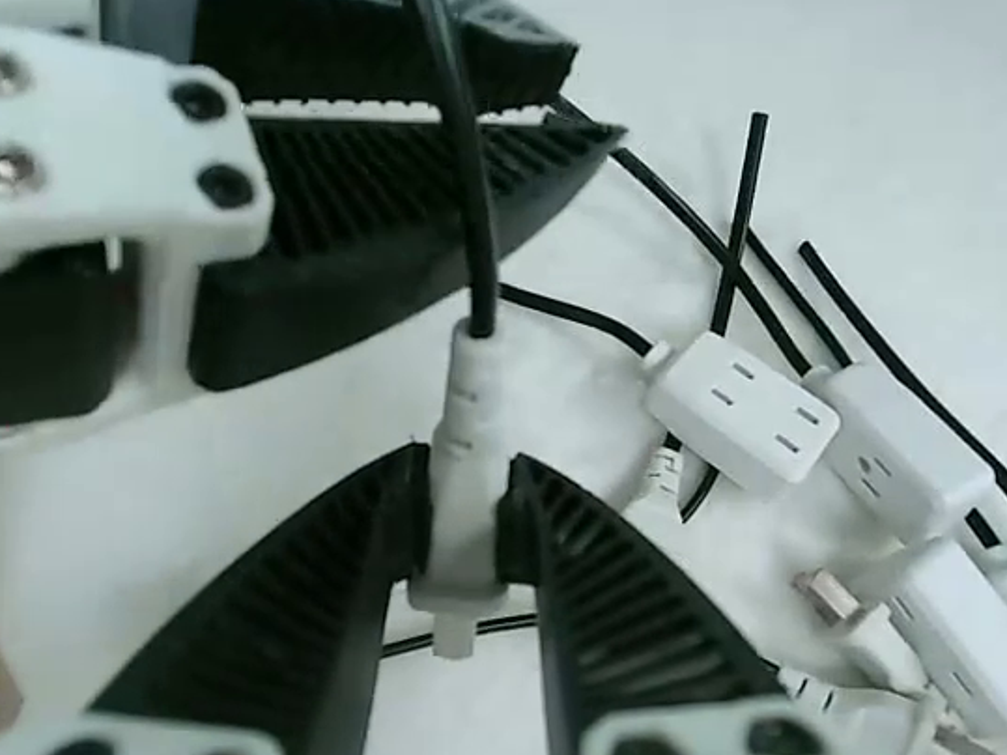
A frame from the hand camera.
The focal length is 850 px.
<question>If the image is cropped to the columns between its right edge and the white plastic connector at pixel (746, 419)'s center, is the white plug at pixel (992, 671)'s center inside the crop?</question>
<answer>Yes</answer>
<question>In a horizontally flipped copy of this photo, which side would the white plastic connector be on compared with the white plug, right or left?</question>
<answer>Right</answer>
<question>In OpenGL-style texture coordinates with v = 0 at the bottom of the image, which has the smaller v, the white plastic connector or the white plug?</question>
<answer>The white plug</answer>
